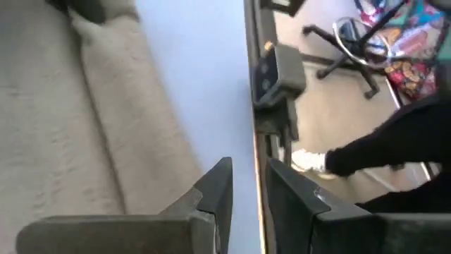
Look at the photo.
Input: Under 0.09 meters from my fingertips to the towel at column 70, row 121? (Y/N)
Output: N
